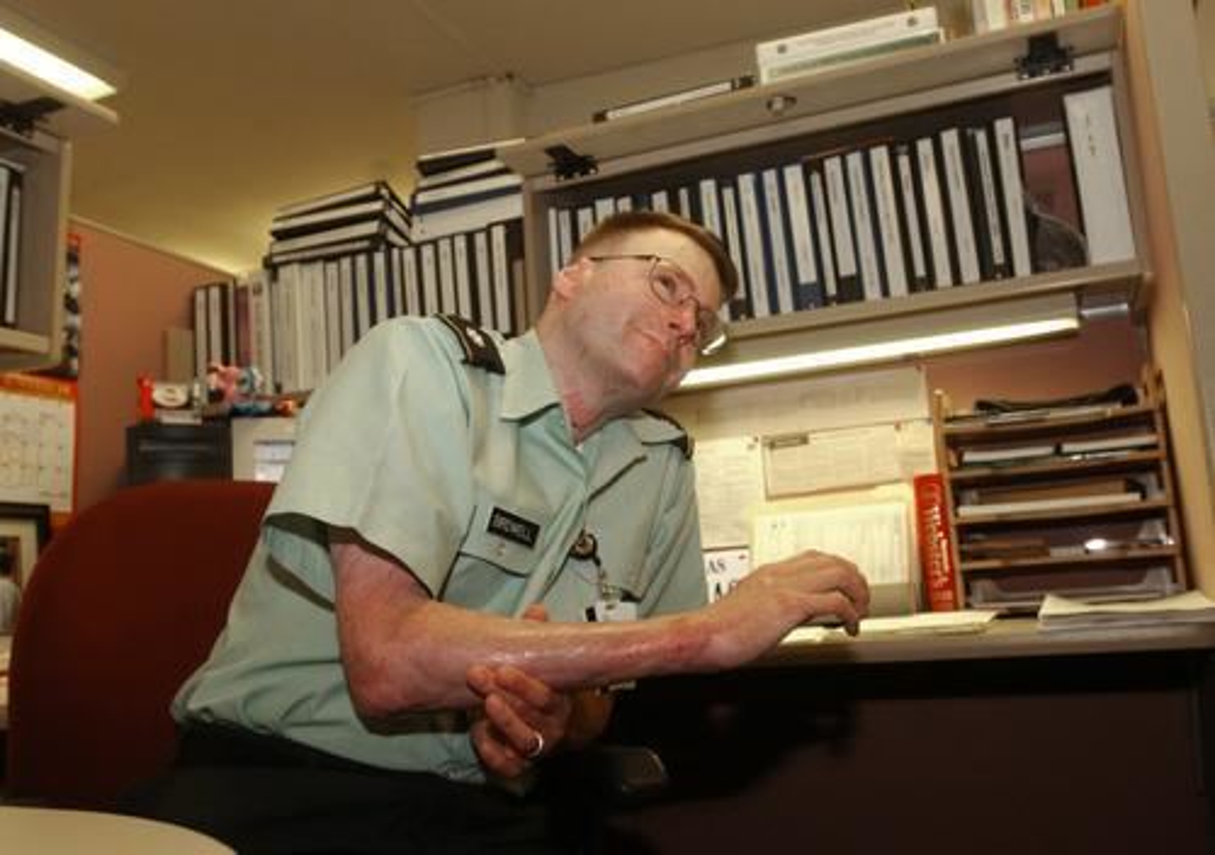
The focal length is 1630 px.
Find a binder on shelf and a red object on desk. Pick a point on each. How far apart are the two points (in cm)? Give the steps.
Binder on shelf: pixel (1099, 176), depth ~ 277.5 cm
Red object on desk: pixel (936, 545), depth ~ 281.2 cm
Difference across the image ~ 68.5 cm
Depth difference = 281.2 - 277.5 = 3.7 cm
Distance = sqrt(difference across the image**2 + depth difference**2) = sqrt(68.5**2 + 3.7**2) = 68.6 cm
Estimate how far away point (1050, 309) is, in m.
2.86
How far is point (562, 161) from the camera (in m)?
3.10
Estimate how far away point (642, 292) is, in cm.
250.4
